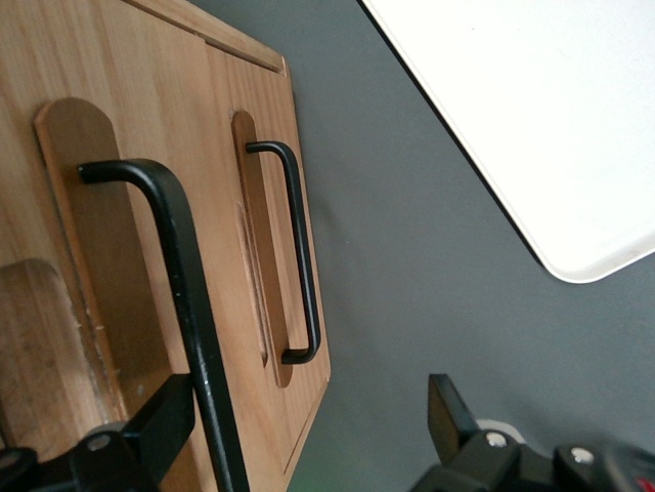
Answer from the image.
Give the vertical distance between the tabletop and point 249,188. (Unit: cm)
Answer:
14.9
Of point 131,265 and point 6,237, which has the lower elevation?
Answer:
point 131,265
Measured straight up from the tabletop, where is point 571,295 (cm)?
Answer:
0.0
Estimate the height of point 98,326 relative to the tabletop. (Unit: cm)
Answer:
29.5
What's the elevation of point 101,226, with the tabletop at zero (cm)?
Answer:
28.1
